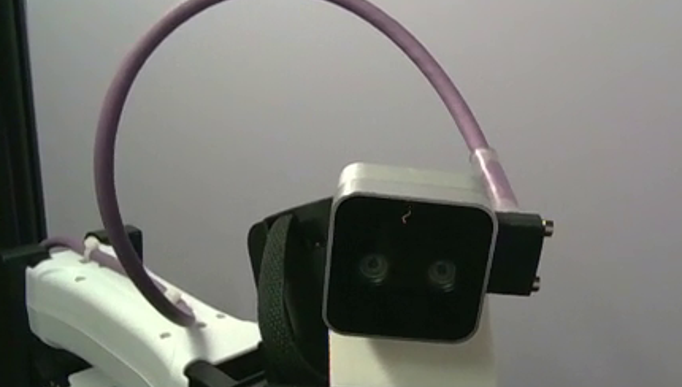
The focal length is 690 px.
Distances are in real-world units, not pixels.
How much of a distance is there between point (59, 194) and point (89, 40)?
144 mm

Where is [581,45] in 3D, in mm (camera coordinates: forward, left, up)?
(601, -219, 135)

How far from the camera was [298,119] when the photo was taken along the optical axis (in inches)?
25.31

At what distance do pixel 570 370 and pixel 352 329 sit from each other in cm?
56.4

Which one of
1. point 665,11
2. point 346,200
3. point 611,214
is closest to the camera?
point 346,200

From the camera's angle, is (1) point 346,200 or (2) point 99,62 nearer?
(1) point 346,200

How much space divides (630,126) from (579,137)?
0.049 m

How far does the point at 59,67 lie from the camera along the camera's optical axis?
64.2 centimetres

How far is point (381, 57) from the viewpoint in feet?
2.046

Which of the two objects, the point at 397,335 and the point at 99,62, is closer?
the point at 397,335

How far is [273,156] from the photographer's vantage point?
653mm

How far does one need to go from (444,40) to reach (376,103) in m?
0.084

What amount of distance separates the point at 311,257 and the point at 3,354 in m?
0.301

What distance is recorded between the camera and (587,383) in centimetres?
67.8

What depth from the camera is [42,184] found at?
671 millimetres

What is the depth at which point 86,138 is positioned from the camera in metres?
0.656

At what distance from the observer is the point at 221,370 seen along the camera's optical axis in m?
0.334

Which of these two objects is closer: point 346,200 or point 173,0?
point 346,200

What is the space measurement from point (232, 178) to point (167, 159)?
6.0cm

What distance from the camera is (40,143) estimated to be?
2.168 feet

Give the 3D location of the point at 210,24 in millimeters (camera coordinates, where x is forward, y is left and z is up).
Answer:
(629, 111, 148)

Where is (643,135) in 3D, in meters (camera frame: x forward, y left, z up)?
(0.616, -0.286, 0.055)

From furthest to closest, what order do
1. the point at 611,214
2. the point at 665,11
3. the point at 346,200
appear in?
the point at 611,214, the point at 665,11, the point at 346,200
